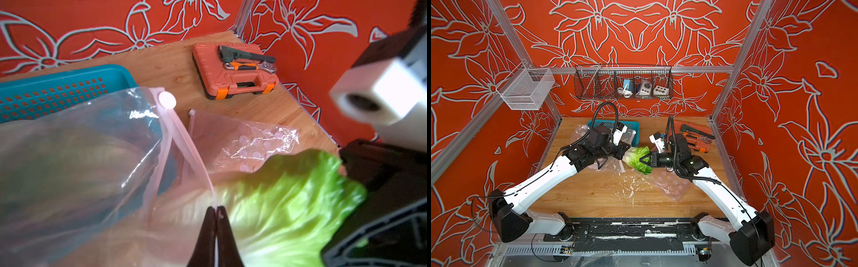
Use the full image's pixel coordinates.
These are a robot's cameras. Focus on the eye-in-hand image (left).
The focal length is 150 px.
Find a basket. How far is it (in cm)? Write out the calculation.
Position in the image: (58, 78)
Opposite edges: (63, 71), (69, 107)
Apparent span = √((69 − 63)² + (107 − 71)²) = 36 px
True span ≈ 6.7 cm
Distance from the camera = focal length × true span ÷ apparent span = 150 × 6.7 ÷ 36 = 27.9 cm
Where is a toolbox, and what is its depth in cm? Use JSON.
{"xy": [233, 76], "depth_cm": 46.4}
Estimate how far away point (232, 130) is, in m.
0.44
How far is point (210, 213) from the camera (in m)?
0.09
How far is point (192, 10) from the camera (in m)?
0.52
